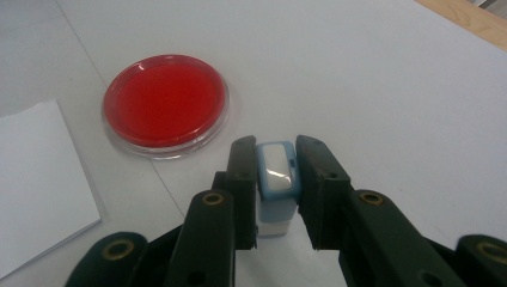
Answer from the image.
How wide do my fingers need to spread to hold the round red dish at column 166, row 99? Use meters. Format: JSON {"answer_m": 0.076}
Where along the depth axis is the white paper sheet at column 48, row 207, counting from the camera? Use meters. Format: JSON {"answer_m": 0.139}
